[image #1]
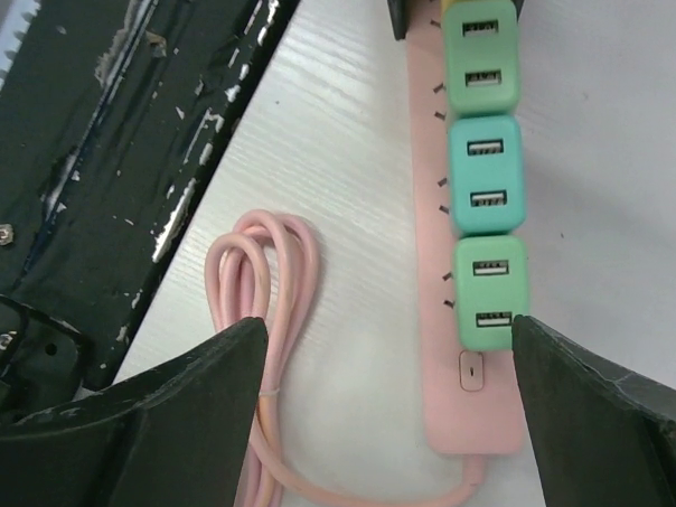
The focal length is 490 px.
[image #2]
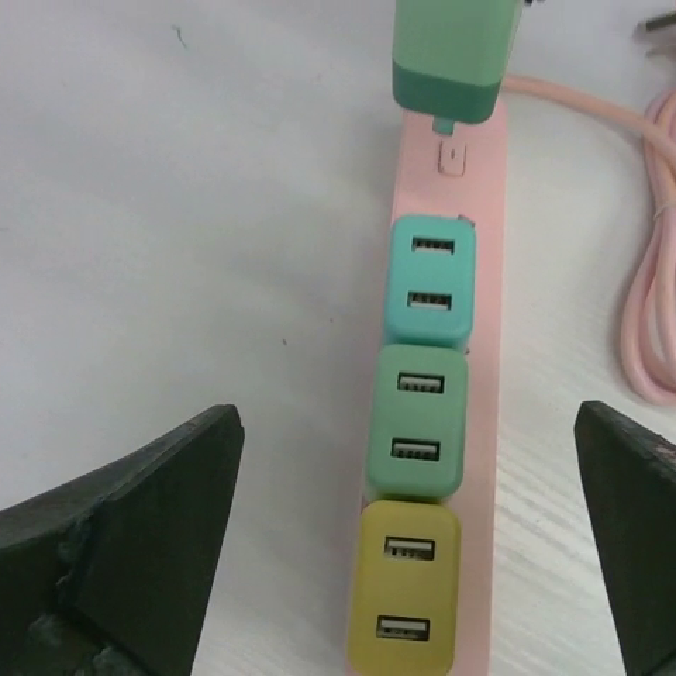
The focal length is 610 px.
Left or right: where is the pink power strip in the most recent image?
Right.
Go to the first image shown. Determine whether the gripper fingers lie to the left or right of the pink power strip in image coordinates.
Left.
